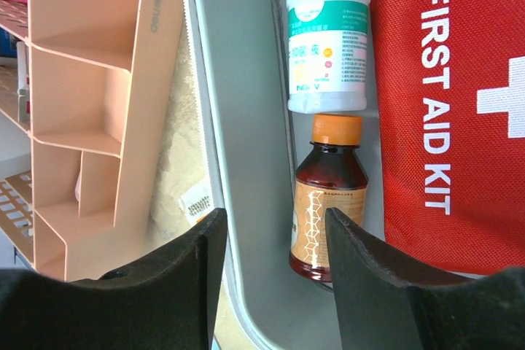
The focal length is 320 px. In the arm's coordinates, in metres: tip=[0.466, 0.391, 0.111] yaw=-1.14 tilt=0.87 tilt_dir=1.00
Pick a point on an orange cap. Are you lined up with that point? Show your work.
Orange cap: at (336, 129)
Going straight down, the gripper lands at: (315, 194)
Error right in the image ≈ 0.010 m
Error up in the image ≈ 0.037 m
Image right, in the arm's axes = (cos(yaw), sin(yaw)) = (cos(-1.14), sin(-1.14)) = (0.418, -0.909)
Image up, in the arm's axes = (-sin(yaw), cos(yaw)) = (0.909, 0.418)
Move = error right * image right + error up * image up = 0.010 * (0.418, -0.909) + 0.037 * (0.909, 0.418) = (0.038, 0.006) m
New position = tip + move = (0.466, 0.391) + (0.038, 0.006) = (0.504, 0.397) m
Length of the move = sqrt(0.038^2 + 0.006^2) = 0.038 m
Lined up (within 0.02 m)? 0.038 >= 0.02, so no
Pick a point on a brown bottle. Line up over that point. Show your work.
Brown bottle: at (332, 179)
Going straight down, the gripper lands at: (315, 194)
Error right in the image ≈ 0.009 m
Error up in the image ≈ 0.009 m
Image right, in the arm's axes = (cos(yaw), sin(yaw)) = (cos(-1.14), sin(-1.14)) = (0.418, -0.909)
Image up, in the arm's axes = (-sin(yaw), cos(yaw)) = (0.909, 0.418)
Move = error right * image right + error up * image up = 0.009 * (0.418, -0.909) + 0.009 * (0.909, 0.418) = (0.012, -0.004) m
New position = tip + move = (0.466, 0.391) + (0.012, -0.004) = (0.478, 0.387) m
Length of the move = sqrt(0.012^2 + (-0.004)^2) = 0.013 m
Lined up to begin with (within 0.02 m)? 0.013 < 0.02, so yes
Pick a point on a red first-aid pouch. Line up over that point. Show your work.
Red first-aid pouch: at (480, 58)
Going straight down, the gripper lands at: (315, 194)
Error right in the image ≈ 0.075 m
Error up in the image ≈ 0.071 m
Image right, in the arm's axes = (cos(yaw), sin(yaw)) = (cos(-1.14), sin(-1.14)) = (0.418, -0.909)
Image up, in the arm's axes = (-sin(yaw), cos(yaw)) = (0.909, 0.418)
Move = error right * image right + error up * image up = 0.075 * (0.418, -0.909) + 0.071 * (0.909, 0.418) = (0.096, -0.038) m
New position = tip + move = (0.466, 0.391) + (0.096, -0.038) = (0.562, 0.353) m
Length of the move = sqrt(0.096^2 + (-0.038)^2) = 0.103 m
Lined up to begin with (within 0.02 m)? 0.103 >= 0.02, so no
